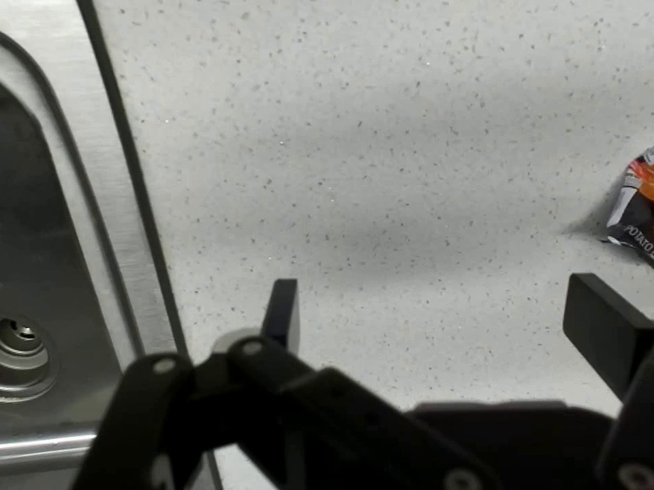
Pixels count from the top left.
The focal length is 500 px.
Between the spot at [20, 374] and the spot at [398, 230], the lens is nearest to the spot at [398, 230].
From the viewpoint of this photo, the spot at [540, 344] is 38 centimetres away.
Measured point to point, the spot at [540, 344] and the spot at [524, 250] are 9 centimetres apart.
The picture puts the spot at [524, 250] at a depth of 34 centimetres.
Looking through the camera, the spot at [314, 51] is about 27 centimetres away.
